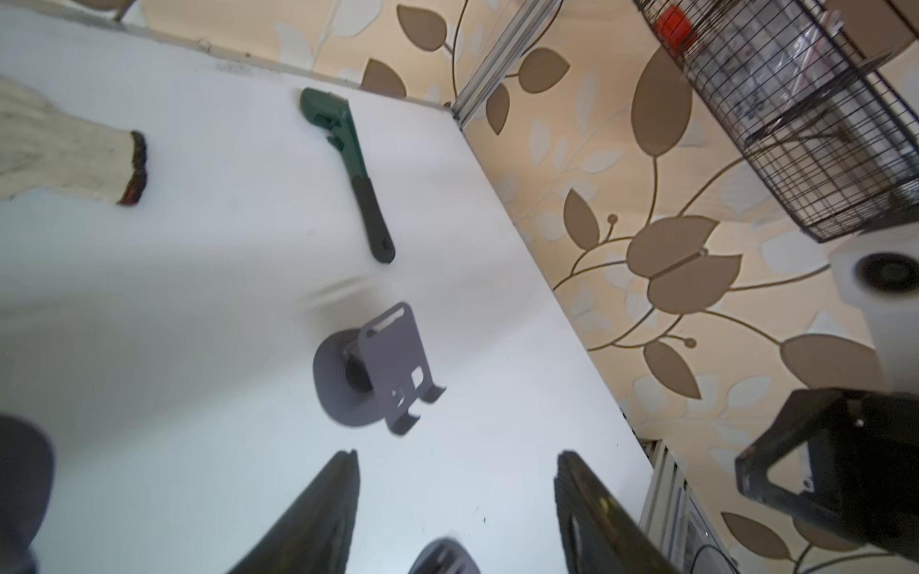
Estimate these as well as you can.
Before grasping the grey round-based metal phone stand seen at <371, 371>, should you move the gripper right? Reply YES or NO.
NO
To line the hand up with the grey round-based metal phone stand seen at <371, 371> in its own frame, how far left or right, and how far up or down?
left by 6.3 cm and down by 6.9 cm
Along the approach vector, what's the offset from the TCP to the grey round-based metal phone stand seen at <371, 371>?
12.0 cm
